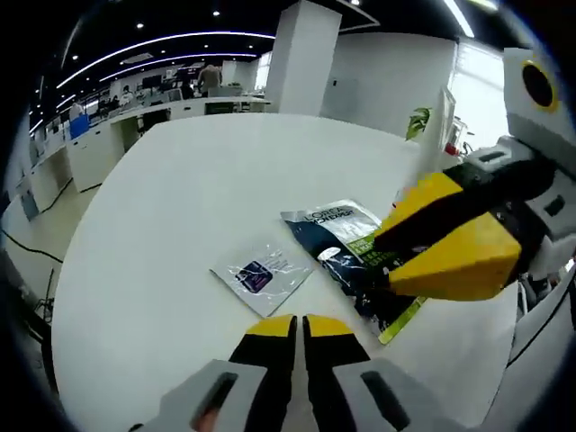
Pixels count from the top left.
Tell me how far into the scene the surface at 436,128 sits, measured from the camera.
5 inches.
How far would I have to move to get from the surface at 196,147 to the surface at 364,120 in a straight line?
109 inches.
How much farther from the viewer is the surface at 373,141 than the surface at 230,307?
23 inches.
